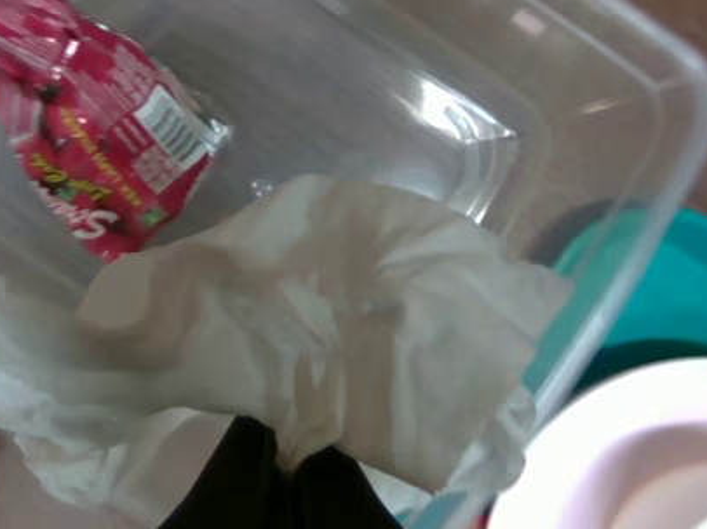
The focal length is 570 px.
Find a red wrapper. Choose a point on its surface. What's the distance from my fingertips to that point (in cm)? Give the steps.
Where the fingertips would meet: at (280, 417), depth ≈ 9.5 cm
Red wrapper: at (112, 138), depth ≈ 22.0 cm
Ahead = object depth - fingertip depth = 22.0 - 9.5 = 12.5 cm
Right of the fingertips ≈ -6.7 cm
Down from the fingertips ≈ -6.4 cm
Total distance = √(ahead² + right² + down²) = √(12.5² + (-6.7)² + (-6.4)²) = 15.6 cm
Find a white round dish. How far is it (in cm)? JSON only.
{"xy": [699, 434], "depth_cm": 25.1}
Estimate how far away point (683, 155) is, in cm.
25.7
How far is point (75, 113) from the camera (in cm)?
22.2
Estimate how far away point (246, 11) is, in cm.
25.4
